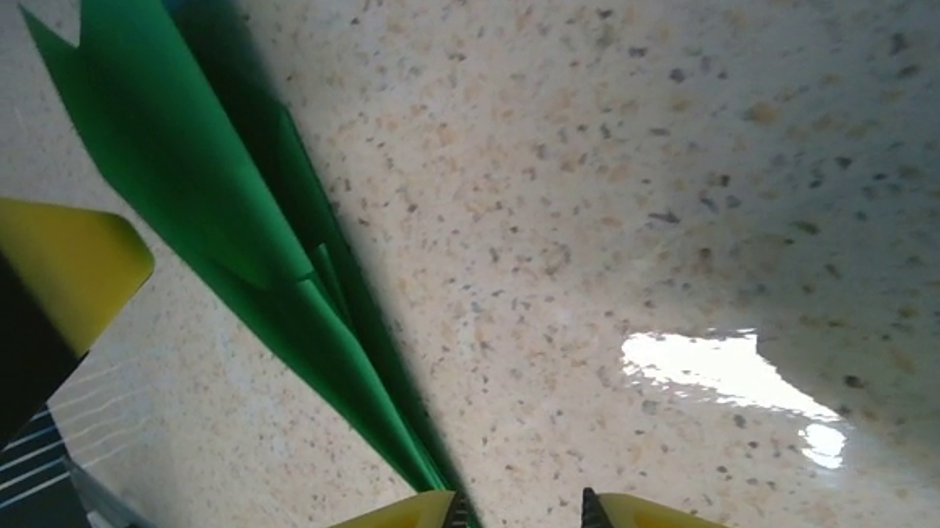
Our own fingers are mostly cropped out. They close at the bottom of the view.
How big is the sideways gap from the hand to the green paper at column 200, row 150, and which way?
Probably 0.08 m left.

Give the vertical distance between the gripper's pointing direction and the green paper in the hand-mounted camera view.
0.03 m up.

How much does the wrist need to advance for the fingertips to be even with the green paper?
Looks like 0.09 m.

